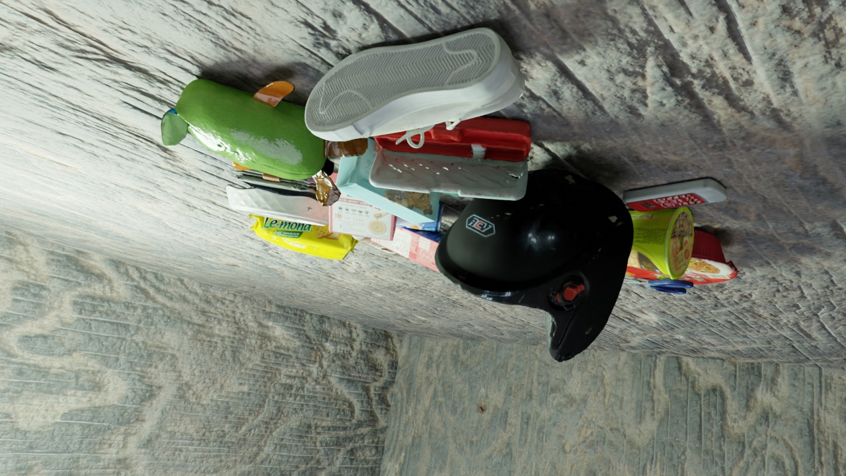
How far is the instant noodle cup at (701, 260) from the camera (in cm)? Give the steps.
Opposite edges: (628, 262), (738, 271)
Actual size across the line of sight ≈ 19.1 cm
Apparent size = √((738 − 628)² + (271 − 262)²) = 110 px
Focal length ≈ 610 px
Distance = focal length × actual size / apparent size = 610 × 19.1 / 110 = 105.9 cm
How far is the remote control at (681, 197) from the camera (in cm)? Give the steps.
Opposite edges: (623, 201), (725, 188)
Actual size across the line of sight ≈ 14.7 cm
Apparent size = √((725 − 623)² + (201 − 188)²) = 103 px
Distance = focal length × actual size / apparent size = 610 × 14.7 / 103 = 87.1 cm
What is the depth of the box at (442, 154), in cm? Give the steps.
Opposite edges: (374, 150), (527, 162)
Actual size across the line of sight ≈ 19.4 cm
Apparent size = √((527 − 374)² + (162 − 150)²) = 153 px
Distance = focal length × actual size / apparent size = 610 × 19.4 / 153 = 77.3 cm
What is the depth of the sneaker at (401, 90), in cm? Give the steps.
Opposite edges: (304, 110), (520, 70)
Actual size across the line of sight ≈ 22.9 cm
Apparent size = √((520 − 304)² + (110 − 70)²) = 220 px
Distance = focal length × actual size / apparent size = 610 × 22.9 / 220 = 63.5 cm
